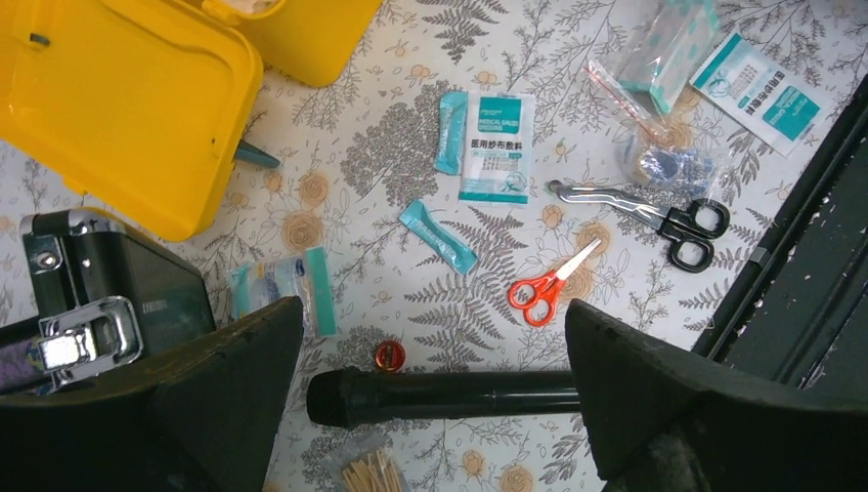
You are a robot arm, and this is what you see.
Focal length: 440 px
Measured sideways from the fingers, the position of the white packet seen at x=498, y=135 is 5.6 cm to the right.
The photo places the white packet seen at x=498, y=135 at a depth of 38.1 cm.
